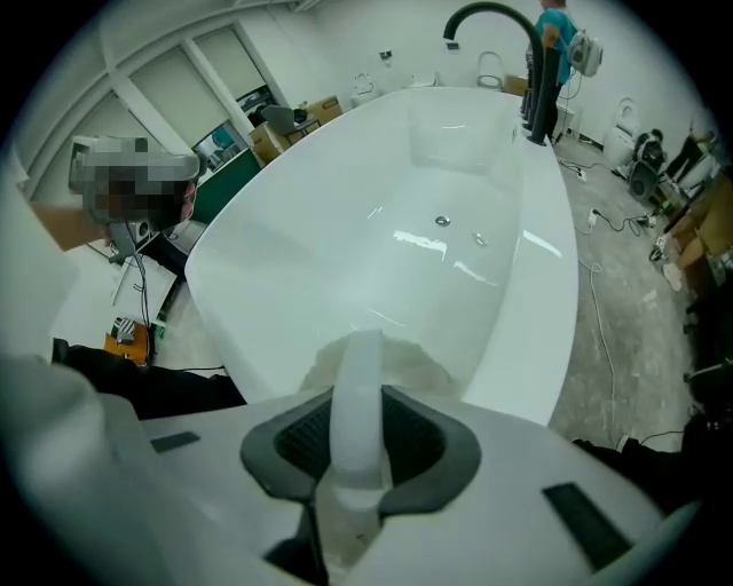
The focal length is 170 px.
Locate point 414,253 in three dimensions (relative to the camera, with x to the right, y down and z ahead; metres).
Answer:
(0.193, -0.191, 0.676)

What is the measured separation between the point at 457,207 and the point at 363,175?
18.51 inches

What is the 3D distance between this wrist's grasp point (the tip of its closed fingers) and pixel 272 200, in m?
0.615

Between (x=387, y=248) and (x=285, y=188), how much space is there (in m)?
0.455

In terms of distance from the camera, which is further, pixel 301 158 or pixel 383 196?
pixel 383 196

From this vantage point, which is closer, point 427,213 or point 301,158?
point 301,158

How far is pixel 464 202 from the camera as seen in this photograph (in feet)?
2.331

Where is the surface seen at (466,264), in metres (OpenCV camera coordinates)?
(0.370, -0.133, 0.583)

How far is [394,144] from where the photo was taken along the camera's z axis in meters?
0.781

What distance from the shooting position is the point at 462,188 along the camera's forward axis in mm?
750

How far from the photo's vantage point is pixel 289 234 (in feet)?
1.870

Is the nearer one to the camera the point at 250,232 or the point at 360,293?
the point at 250,232

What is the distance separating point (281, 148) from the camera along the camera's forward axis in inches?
63.59

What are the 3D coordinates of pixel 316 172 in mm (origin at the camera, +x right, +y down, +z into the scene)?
(-188, -487, 556)

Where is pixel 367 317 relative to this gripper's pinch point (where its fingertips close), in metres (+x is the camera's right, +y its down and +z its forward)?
(0.009, 0.007, 0.508)

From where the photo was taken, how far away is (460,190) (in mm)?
745

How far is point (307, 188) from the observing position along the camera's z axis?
0.557 m

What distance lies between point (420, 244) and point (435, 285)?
0.202m

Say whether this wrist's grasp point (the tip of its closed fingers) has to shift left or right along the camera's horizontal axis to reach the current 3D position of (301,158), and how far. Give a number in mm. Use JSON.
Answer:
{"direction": "left", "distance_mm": 221}

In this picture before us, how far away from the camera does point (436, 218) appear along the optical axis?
2.348ft

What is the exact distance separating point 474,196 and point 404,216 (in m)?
0.380

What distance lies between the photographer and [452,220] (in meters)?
0.686

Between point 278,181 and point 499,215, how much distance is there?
902 mm

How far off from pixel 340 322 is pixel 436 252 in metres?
0.463
